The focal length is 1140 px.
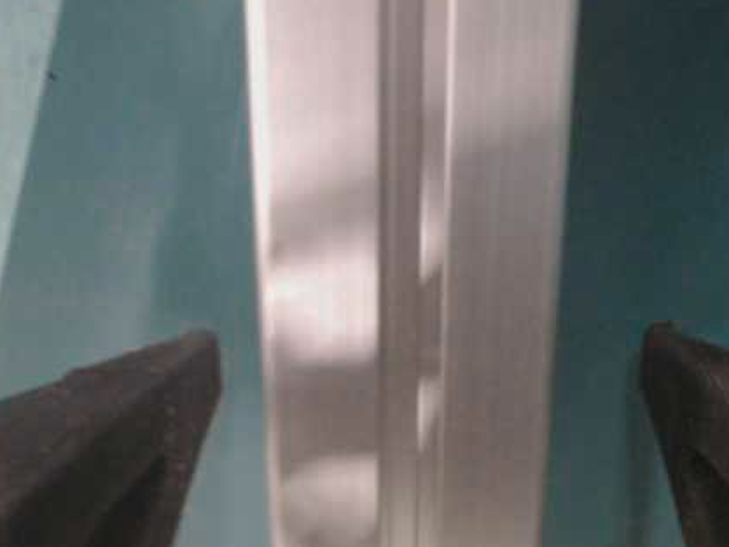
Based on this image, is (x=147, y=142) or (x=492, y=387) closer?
(x=492, y=387)

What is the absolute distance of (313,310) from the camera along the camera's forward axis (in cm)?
10.7

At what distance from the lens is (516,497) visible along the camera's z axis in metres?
0.116

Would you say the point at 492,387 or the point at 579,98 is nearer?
the point at 492,387

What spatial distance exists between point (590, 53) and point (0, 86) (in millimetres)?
82

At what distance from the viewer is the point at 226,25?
0.157 metres

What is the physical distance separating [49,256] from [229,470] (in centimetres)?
4.4

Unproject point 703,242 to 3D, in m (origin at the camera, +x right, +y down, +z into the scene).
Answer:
(0.051, -0.005, 0.169)

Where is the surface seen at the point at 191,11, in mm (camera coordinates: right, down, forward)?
(-23, -35, 156)

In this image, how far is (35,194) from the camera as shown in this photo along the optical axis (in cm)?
16.5

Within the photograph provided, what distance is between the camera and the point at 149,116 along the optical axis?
0.161m

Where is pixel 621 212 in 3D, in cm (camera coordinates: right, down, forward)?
(3.8, -0.9, 16.7)

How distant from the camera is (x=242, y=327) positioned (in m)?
0.172

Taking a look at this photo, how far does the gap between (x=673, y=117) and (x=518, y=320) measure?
2.58 inches

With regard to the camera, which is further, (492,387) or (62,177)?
(62,177)

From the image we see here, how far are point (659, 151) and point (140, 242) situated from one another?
3.01 inches

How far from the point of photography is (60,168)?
0.537 ft

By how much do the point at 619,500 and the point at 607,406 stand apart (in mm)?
18

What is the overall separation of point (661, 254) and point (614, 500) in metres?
0.043

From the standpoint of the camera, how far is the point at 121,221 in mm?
166

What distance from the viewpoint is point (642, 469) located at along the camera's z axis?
18.2 cm
